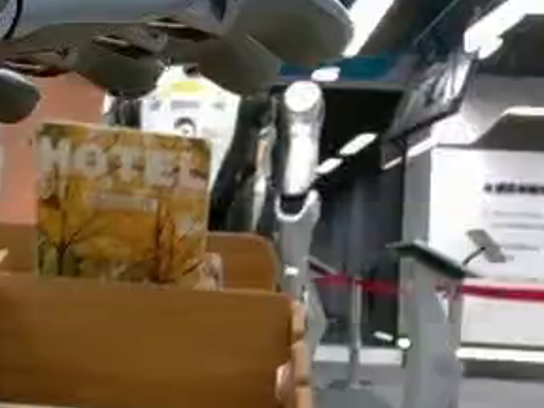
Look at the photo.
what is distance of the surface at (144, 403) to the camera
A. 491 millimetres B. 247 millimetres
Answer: B
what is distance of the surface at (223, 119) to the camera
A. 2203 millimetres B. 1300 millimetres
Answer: A
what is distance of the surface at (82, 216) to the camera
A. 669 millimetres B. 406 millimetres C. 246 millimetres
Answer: C
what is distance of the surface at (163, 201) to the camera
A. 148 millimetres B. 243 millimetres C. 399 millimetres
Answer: B
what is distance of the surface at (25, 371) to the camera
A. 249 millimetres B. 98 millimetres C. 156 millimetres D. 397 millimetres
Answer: A
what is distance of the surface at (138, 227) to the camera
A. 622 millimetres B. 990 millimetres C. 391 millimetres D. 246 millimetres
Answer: D
